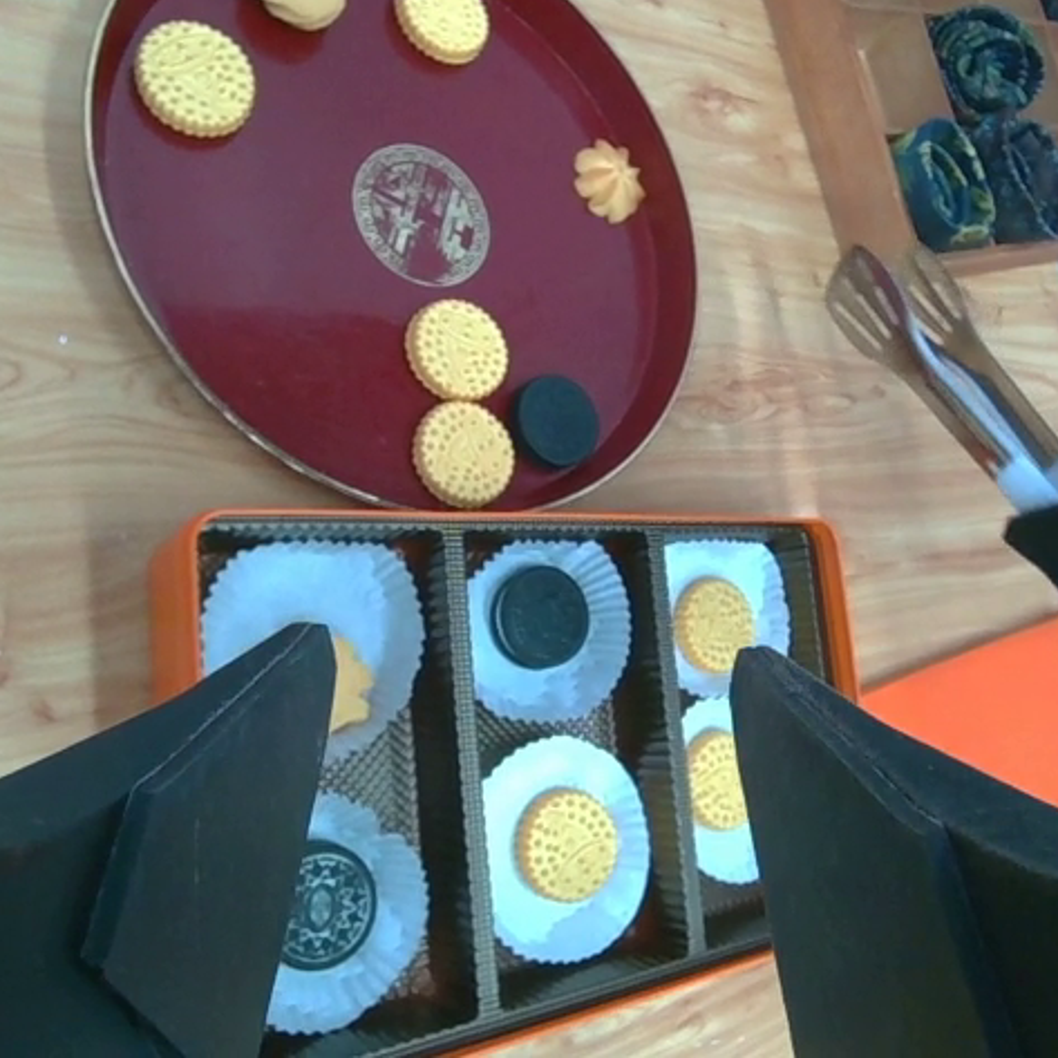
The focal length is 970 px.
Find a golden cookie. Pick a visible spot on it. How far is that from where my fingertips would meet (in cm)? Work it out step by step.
Where the fingertips would meet: at (526, 651), depth ≈ 14.9 cm
Golden cookie: at (571, 833), depth ≈ 42.6 cm
Forward = object depth − fingertip depth = 42.6 − 14.9 = 27.7 cm
Right of the fingertips ≈ 1.8 cm
Down from the fingertips ≈ 11.5 cm
Distance = √(forward² + right² + down²) = √(27.7² + 1.8² + 11.5²) = 30.0 cm
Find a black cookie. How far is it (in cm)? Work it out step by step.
Location: (537, 609)
Edges: (540, 567), (540, 667)
Span in the image = 667 − 567 = 100 px
Actual span ≈ 4.5 cm
Distance from the camera = focal length × actual span / span in the image = 970 × 4.5 / 100 = 43.6 cm
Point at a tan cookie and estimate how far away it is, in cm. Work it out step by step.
Location: (457, 347)
Edges: (456, 300), (456, 399)
Span in the image = 399 − 300 = 99 px
Actual span ≈ 4.7 cm
Distance from the camera = focal length × actual span / span in the image = 970 × 4.7 / 99 = 46.1 cm
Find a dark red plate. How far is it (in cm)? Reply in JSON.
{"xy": [385, 197], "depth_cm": 44.6}
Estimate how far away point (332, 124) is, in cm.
43.7
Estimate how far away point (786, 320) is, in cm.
58.5
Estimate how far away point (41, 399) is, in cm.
35.7
